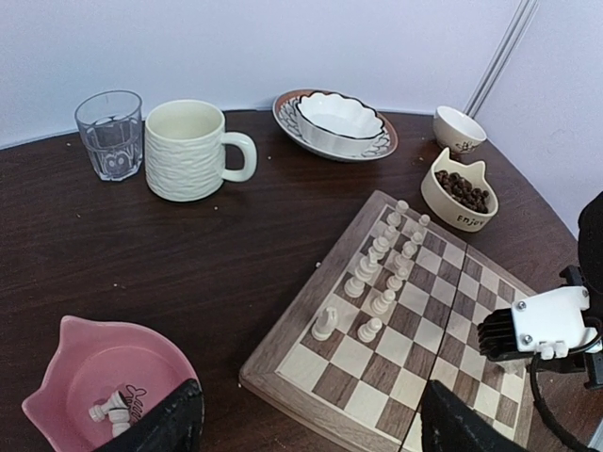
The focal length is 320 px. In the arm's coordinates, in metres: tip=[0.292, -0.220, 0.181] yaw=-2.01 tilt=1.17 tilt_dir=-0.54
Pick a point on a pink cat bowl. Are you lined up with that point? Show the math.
Pink cat bowl: at (101, 358)
Where the gripper would land if it went straight down: (264, 439)
Gap right in the image ≈ -0.144 m
Gap up in the image ≈ 0.041 m
Image right, in the arm's axes = (cos(yaw), sin(yaw)) = (cos(-2.01), sin(-2.01)) = (-0.425, -0.905)
Image up, in the arm's axes = (-sin(yaw), cos(yaw)) = (0.905, -0.425)
Move = gap right × image right + gap up × image up = -0.144 × (-0.425, -0.905) + 0.041 × (0.905, -0.425) = (0.098, 0.113) m
Goal = tip + move = (0.292, -0.220) + (0.098, 0.113) = (0.390, -0.107) m
Length of the move = √(0.098² + 0.113²) = 0.150 m
Lined up (within 0.02 m)? 0.150 ≥ 0.02, so no
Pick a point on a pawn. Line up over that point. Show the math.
Pawn: at (367, 331)
Where the gripper would land if it went straight down: (264, 439)
Gap right in the image ≈ 0.079 m
Gap up in the image ≈ 0.091 m
Image right, in the arm's axes = (cos(yaw), sin(yaw)) = (cos(-2.01), sin(-2.01)) = (-0.425, -0.905)
Image up, in the arm's axes = (-sin(yaw), cos(yaw)) = (0.905, -0.425)
Move = gap right × image right + gap up × image up = 0.079 × (-0.425, -0.905) + 0.091 × (0.905, -0.425) = (0.049, -0.110) m
Goal = tip + move = (0.292, -0.220) + (0.049, -0.110) = (0.341, -0.330) m
Length of the move = √(0.049² + (-0.110)²) = 0.120 m
Lined up before the move (within 0.02 m)? 0.120 ≥ 0.02, so no
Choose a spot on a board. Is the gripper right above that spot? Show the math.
Board: at (352, 390)
Where the gripper would land if it went straight down: (264, 439)
Gap right in the image ≈ 0.067 m
Gap up in the image ≈ 0.043 m
Image right, in the arm's axes = (cos(yaw), sin(yaw)) = (cos(-2.01), sin(-2.01)) = (-0.425, -0.905)
Image up, in the arm's axes = (-sin(yaw), cos(yaw)) = (0.905, -0.425)
Move = gap right × image right + gap up × image up = 0.067 × (-0.425, -0.905) + 0.043 × (0.905, -0.425) = (0.010, -0.079) m
Goal = tip + move = (0.292, -0.220) + (0.010, -0.079) = (0.302, -0.299) m
Length of the move = √(0.010² + (-0.079)²) = 0.080 m
Lined up (within 0.02 m)? 0.080 ≥ 0.02, so no
